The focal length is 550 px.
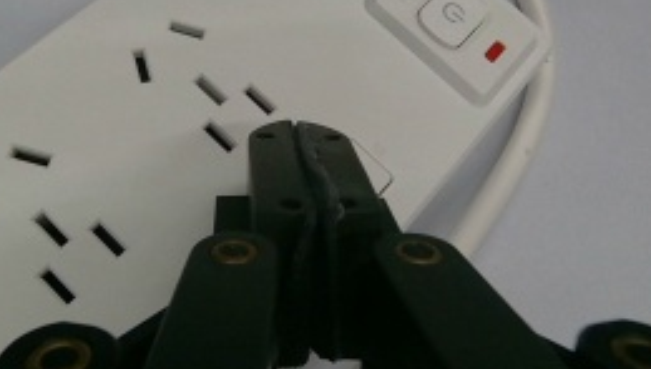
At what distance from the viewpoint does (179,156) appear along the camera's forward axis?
0.366 feet

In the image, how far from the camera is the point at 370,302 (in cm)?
7.9

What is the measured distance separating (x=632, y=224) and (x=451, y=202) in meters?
0.056

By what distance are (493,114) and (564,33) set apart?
0.064m

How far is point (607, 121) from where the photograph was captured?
0.174m

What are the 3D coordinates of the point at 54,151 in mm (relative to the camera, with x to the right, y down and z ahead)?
(-55, -7, 105)

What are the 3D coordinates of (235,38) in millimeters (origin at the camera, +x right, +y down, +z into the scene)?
(-21, -34, 123)

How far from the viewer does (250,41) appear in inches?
4.87

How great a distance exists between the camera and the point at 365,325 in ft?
0.268

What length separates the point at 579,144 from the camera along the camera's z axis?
0.169 m

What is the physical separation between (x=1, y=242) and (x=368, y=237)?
70mm

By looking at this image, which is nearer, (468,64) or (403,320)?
(403,320)

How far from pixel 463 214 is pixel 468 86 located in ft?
0.105

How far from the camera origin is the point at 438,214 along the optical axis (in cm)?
14.7

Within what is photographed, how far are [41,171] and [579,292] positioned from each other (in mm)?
138

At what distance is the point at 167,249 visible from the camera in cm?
10.6

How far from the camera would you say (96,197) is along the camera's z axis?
105 millimetres

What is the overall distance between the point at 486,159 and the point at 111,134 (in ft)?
0.328

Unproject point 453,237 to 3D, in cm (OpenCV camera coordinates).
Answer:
(3.0, 1.3, 13.7)

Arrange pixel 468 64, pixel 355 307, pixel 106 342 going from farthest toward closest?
pixel 468 64
pixel 355 307
pixel 106 342

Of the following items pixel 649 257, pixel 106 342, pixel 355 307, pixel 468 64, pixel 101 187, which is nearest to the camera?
pixel 106 342

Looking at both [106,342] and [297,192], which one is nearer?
[106,342]

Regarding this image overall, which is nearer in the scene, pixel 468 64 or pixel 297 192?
pixel 297 192
